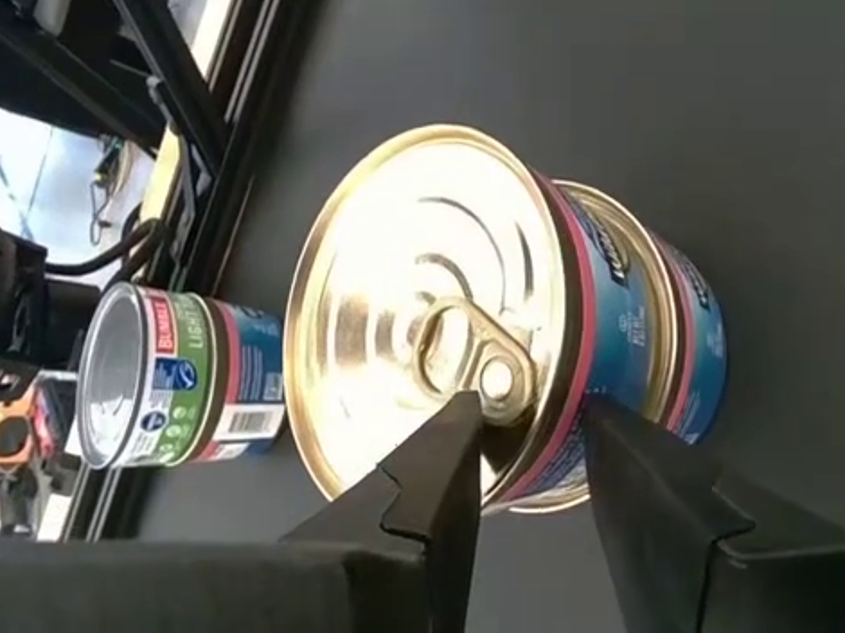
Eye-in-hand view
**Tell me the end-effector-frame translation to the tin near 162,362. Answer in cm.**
left: 15.0; down: 4.9; forward: 13.0

